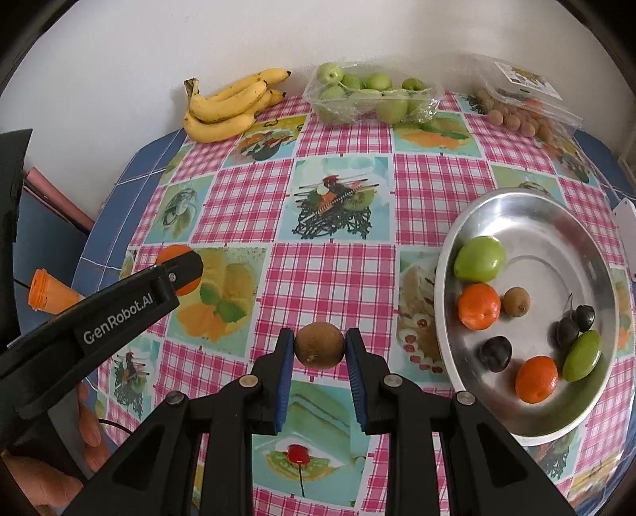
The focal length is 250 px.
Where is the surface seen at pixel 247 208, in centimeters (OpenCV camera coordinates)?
(-8.5, -8.0, 28.7)

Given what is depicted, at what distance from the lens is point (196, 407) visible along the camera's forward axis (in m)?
0.067

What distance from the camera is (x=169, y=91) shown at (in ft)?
1.207

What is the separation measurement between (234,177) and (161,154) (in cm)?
32.4

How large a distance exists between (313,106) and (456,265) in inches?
10.54

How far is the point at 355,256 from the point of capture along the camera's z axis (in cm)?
22.8

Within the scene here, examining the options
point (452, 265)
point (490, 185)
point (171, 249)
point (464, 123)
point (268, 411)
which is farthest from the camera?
point (464, 123)

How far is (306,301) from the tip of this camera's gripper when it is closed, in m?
0.096

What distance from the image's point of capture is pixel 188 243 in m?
0.292

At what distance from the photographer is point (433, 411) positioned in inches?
2.56

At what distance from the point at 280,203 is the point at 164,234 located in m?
0.195

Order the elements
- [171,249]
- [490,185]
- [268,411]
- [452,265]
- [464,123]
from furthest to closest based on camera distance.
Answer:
[464,123], [490,185], [452,265], [171,249], [268,411]

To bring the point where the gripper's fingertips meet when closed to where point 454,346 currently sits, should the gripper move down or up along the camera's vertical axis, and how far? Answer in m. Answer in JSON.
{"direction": "down", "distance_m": 0.020}

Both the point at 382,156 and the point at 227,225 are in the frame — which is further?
the point at 227,225

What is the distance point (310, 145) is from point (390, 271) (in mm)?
207

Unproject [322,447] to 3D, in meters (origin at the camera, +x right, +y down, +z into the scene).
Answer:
(0.005, 0.148, 0.169)

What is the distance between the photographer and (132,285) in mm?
68

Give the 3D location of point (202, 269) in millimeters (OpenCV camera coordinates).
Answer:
(-80, -2, 157)

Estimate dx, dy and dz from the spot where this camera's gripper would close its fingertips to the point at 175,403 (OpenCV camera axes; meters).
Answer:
(-0.047, 0.006, -0.067)

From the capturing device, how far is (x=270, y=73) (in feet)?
1.037

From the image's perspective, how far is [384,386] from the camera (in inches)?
2.93

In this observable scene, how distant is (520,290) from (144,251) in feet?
1.562

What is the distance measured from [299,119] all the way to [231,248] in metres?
0.246

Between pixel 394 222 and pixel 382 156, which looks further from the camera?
pixel 382 156

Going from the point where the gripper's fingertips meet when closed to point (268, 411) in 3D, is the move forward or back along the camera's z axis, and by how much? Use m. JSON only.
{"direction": "back", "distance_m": 0.061}

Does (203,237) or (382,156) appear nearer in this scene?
(382,156)

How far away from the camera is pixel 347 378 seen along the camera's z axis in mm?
190
